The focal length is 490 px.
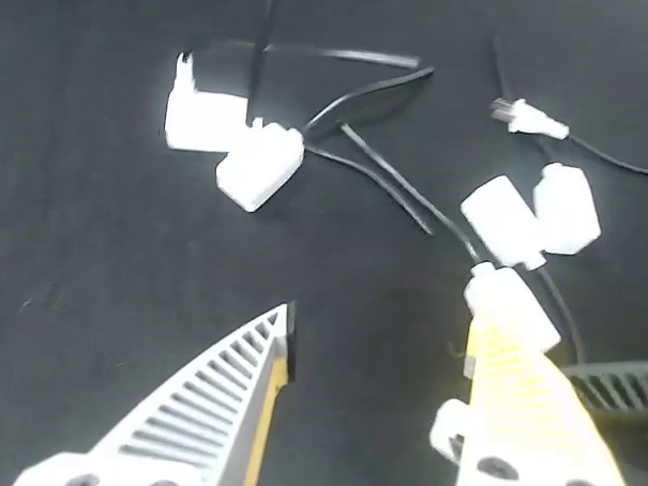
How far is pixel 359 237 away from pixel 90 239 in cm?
15.0

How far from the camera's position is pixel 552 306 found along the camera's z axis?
0.956ft

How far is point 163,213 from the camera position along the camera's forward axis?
277mm

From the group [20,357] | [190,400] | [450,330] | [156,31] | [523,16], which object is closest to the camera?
[190,400]

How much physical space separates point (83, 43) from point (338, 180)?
0.617 feet

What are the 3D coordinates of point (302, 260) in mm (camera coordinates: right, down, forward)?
(-12, 10, 279)

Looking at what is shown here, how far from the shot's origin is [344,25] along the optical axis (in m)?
0.35

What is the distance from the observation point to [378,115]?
1.067ft

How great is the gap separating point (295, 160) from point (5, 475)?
211 mm

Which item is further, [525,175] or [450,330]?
[525,175]

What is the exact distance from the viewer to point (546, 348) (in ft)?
0.86

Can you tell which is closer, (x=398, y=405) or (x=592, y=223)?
(x=398, y=405)

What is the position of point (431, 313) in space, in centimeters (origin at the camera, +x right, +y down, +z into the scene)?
(6.1, 4.0, 27.9)

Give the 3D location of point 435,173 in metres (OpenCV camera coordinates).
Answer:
(0.072, -0.045, 0.314)

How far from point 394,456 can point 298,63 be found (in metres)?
0.25

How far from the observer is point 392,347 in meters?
0.27

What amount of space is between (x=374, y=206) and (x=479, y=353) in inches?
7.84

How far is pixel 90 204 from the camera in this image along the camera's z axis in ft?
0.90

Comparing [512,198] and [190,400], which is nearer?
[190,400]

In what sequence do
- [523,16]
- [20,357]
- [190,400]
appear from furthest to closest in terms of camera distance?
[523,16] > [20,357] > [190,400]

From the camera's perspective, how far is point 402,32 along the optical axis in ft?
1.17

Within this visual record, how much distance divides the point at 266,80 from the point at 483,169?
15.5 cm

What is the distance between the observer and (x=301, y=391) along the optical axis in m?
0.25
